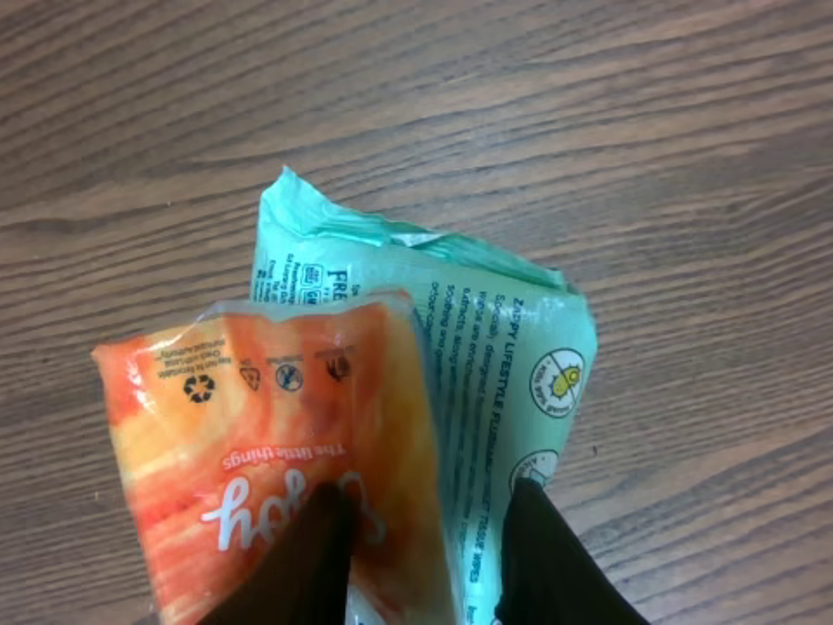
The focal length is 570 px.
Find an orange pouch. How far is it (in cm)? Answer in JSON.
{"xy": [269, 405], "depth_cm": 8.7}
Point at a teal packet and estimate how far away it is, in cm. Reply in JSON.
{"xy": [509, 328], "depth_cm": 10.1}
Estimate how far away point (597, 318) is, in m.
0.216
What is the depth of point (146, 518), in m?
0.091
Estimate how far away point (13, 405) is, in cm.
22.5
